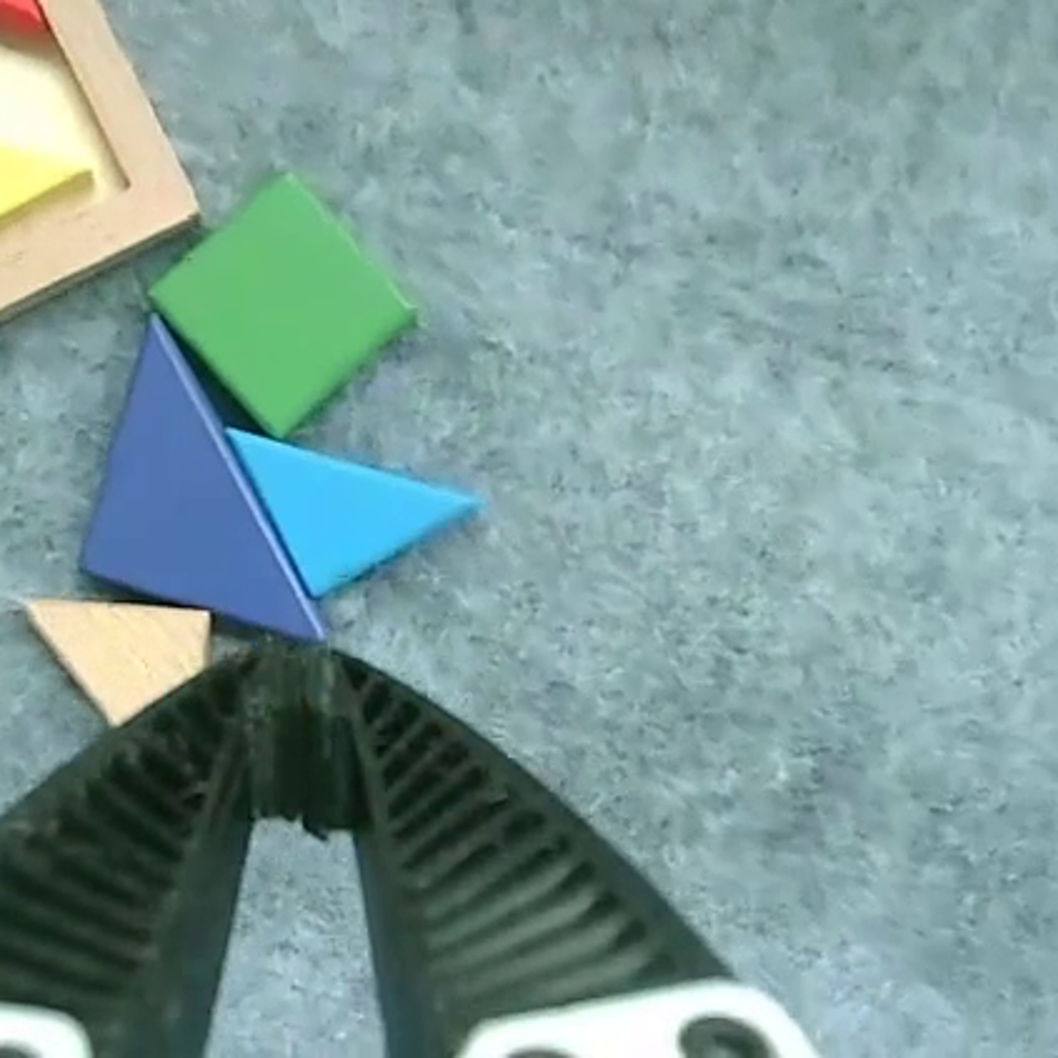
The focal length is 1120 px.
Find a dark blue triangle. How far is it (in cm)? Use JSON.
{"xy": [178, 498], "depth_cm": 19.8}
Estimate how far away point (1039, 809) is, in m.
0.213
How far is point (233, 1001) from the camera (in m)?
0.206
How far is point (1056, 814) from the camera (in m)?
0.214
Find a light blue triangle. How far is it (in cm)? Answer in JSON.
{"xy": [343, 508], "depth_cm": 19.8}
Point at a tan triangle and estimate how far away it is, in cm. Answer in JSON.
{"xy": [121, 649], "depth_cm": 19.7}
